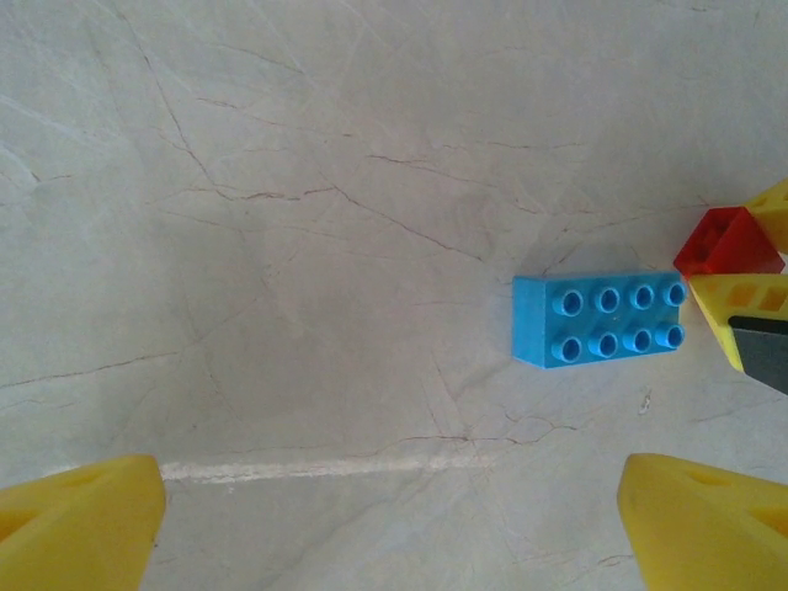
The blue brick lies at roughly 169 millimeters from the camera.
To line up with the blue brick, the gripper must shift right.
